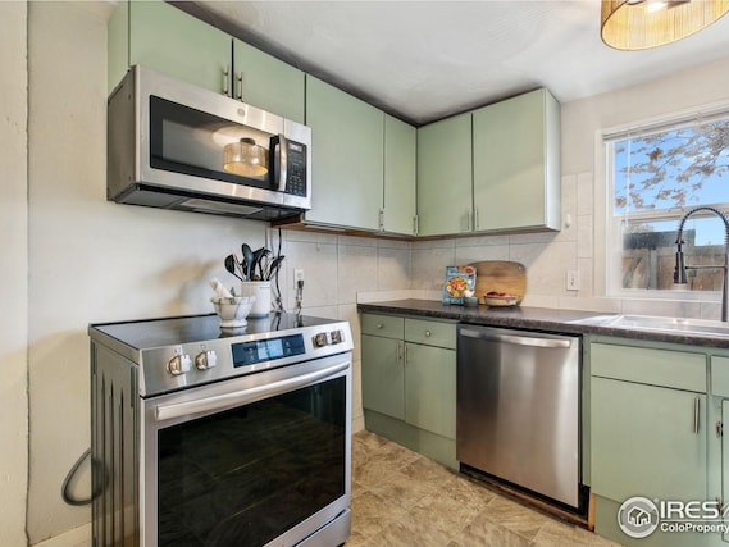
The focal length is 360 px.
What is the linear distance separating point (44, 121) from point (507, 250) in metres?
2.53

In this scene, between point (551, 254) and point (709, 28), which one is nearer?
point (709, 28)

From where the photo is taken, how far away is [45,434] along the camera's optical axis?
1388 mm

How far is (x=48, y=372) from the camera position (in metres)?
1.39

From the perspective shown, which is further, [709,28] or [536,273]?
[536,273]

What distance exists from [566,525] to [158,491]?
1.72 metres

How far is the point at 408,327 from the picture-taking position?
7.44ft

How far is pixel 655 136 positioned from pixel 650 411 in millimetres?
1549

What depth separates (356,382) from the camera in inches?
101

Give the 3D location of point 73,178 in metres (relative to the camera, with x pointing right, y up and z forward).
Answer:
(-1.18, 0.38, 1.45)

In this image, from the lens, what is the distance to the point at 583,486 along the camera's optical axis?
1.67 m

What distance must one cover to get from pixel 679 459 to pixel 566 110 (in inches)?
77.8

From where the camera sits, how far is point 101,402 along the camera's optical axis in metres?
1.33

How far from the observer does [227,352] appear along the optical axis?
45.1 inches

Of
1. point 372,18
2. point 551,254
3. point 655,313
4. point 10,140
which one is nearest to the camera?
point 10,140

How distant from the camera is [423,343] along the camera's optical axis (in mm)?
2199

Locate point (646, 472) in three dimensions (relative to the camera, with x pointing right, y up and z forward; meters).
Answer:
(1.16, -0.82, 1.47)

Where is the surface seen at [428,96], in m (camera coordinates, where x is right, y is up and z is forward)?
(0.41, 1.13, 2.29)

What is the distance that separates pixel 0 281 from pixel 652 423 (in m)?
2.57

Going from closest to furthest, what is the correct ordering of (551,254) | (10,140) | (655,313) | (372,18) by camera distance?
1. (10,140)
2. (372,18)
3. (655,313)
4. (551,254)

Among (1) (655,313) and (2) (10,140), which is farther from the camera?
(1) (655,313)

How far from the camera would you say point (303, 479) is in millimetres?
1385

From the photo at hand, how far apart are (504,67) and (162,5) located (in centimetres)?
164
